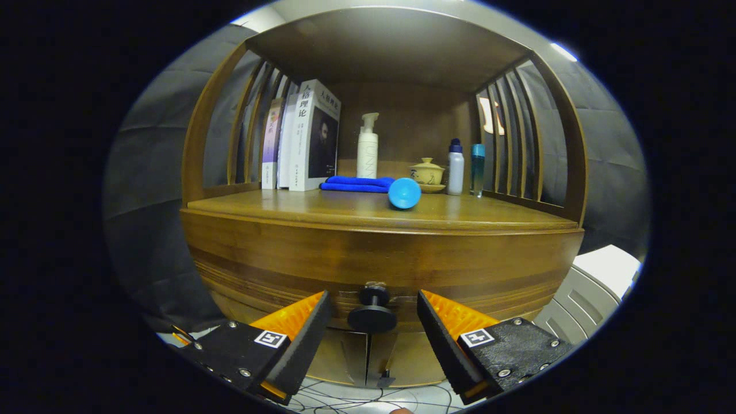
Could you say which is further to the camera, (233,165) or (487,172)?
(487,172)

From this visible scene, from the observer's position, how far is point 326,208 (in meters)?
0.174

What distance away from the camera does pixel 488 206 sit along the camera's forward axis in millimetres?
237

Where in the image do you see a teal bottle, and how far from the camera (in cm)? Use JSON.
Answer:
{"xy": [478, 169], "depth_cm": 37.6}

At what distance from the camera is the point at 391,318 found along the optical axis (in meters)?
0.113

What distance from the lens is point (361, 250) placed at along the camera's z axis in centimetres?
14.5

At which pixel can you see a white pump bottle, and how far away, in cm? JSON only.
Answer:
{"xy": [367, 146], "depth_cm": 37.1}

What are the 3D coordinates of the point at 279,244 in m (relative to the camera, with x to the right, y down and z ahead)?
(-0.082, 0.030, 0.151)

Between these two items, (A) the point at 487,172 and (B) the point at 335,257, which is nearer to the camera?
(B) the point at 335,257

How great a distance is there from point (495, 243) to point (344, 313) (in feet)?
0.518

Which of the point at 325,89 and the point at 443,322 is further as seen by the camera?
the point at 325,89

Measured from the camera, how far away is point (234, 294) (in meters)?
0.175

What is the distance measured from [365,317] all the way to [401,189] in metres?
0.132

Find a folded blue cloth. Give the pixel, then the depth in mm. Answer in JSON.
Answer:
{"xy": [356, 183], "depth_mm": 342}

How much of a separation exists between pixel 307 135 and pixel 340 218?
246mm

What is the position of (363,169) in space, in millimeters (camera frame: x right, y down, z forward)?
(-18, -106, 382)

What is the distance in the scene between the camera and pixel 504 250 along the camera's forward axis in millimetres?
135

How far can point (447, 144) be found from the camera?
44.8cm

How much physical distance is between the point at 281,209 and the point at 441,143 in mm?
450

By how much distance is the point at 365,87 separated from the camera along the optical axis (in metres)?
0.424
